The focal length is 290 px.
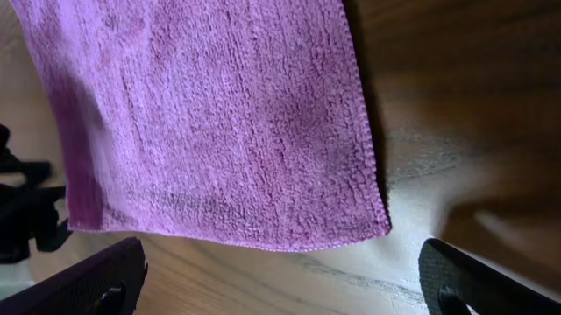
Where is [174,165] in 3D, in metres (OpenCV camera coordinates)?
(-0.068, 0.006, 0.188)

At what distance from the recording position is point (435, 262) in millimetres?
85

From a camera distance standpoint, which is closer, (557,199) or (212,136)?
(557,199)

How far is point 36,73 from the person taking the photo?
34.0 cm

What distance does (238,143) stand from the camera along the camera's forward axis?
14.4 cm

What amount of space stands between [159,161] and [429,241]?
0.17 meters

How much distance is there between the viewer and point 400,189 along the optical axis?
10.3 cm

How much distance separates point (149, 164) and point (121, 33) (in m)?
0.09

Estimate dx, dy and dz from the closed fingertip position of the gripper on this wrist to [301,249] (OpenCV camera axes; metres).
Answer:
(0.011, 0.009, 0.038)

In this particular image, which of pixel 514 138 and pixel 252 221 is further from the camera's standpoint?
pixel 252 221

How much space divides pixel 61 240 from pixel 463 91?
34.5 cm

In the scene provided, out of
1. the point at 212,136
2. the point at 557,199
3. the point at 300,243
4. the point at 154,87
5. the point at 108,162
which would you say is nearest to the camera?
the point at 557,199

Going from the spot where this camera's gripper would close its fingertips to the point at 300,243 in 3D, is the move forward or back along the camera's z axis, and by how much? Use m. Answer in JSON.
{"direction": "forward", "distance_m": 0.035}

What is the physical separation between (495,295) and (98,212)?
30.6cm

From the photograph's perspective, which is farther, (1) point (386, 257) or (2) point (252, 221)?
(2) point (252, 221)

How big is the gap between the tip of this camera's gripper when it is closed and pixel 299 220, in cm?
3.5

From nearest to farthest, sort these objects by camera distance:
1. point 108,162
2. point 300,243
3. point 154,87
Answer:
point 300,243
point 154,87
point 108,162

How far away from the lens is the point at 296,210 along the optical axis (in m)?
0.13

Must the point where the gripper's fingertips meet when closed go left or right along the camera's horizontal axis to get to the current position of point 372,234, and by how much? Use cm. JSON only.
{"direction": "right", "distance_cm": 3.7}

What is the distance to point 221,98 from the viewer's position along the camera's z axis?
145 mm

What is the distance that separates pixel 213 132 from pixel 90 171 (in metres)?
0.19

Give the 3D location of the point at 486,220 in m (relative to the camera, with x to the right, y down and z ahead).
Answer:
(0.065, 0.020, 0.088)

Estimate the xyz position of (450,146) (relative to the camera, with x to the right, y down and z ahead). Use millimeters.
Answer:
(55, -3, 90)

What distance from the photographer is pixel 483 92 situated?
8.2 cm

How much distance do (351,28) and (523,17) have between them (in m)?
0.05

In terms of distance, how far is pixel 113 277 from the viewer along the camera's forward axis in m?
0.08

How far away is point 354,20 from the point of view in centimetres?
10.0
